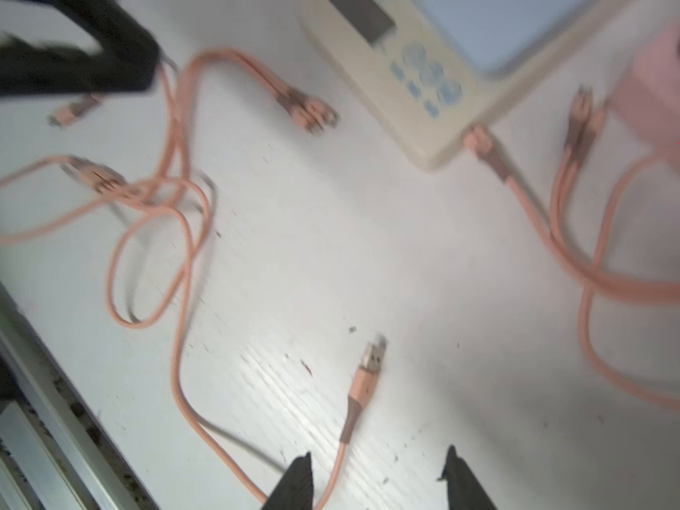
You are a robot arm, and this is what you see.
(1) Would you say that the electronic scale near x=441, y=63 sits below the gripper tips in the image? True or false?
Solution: False.
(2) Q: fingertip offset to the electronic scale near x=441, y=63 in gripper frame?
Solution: To bring the fingertips to the electronic scale near x=441, y=63, the gripper must move 1.3 inches to the right, 4.3 inches up and 5.6 inches forward.
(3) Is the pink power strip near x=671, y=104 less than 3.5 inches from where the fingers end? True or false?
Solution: False
